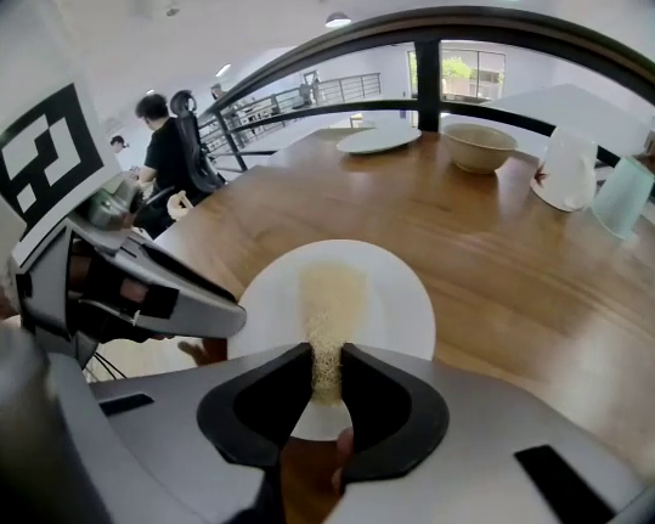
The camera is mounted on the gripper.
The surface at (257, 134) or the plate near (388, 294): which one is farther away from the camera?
surface at (257, 134)
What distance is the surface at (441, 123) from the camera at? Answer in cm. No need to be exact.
35
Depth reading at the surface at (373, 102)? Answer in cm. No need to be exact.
41
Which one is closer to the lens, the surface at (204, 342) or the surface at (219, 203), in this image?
surface at (204, 342)
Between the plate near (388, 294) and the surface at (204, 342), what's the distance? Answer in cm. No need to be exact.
17
